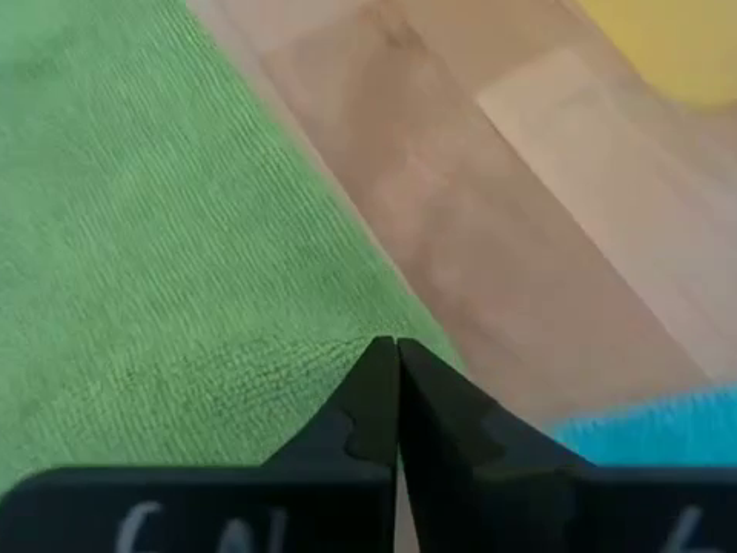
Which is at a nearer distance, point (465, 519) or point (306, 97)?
point (465, 519)

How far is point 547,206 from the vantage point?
0.135 m

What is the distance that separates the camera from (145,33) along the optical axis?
15.6cm

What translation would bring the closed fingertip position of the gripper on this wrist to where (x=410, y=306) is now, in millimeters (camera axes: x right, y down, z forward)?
(2, -11, 16)

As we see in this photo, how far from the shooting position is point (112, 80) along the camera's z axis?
0.151 meters

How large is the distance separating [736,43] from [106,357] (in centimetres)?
19.8

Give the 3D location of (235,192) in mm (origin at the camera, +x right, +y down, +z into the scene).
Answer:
(-37, -23, 137)

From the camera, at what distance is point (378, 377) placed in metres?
0.083

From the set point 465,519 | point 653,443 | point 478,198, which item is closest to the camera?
point 465,519

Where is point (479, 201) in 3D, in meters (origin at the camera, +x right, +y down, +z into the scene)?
(0.030, -0.020, 0.136)

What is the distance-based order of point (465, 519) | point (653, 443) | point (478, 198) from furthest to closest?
point (478, 198)
point (653, 443)
point (465, 519)

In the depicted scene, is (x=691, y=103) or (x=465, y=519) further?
(x=691, y=103)

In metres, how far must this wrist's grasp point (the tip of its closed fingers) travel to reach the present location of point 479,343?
0.023

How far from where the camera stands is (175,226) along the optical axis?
0.135m

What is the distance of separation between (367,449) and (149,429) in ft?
0.259

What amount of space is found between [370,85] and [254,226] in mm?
57

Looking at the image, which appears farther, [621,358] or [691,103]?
[691,103]

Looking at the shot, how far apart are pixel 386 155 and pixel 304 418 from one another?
7.5 centimetres

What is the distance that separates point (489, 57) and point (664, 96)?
0.052 metres

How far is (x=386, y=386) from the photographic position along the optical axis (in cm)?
7.9

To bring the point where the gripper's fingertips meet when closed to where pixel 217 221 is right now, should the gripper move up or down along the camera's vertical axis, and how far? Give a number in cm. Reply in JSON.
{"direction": "up", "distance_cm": 3.3}

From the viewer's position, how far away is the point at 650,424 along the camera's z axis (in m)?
0.113

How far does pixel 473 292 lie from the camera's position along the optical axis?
0.418 ft

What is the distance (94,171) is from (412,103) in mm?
94

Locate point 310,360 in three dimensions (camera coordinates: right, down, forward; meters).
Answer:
(-0.014, 0.020, 0.120)

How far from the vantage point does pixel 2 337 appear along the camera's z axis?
0.125 metres

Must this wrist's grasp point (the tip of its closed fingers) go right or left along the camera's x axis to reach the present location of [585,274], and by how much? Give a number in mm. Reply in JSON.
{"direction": "right", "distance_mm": 47}
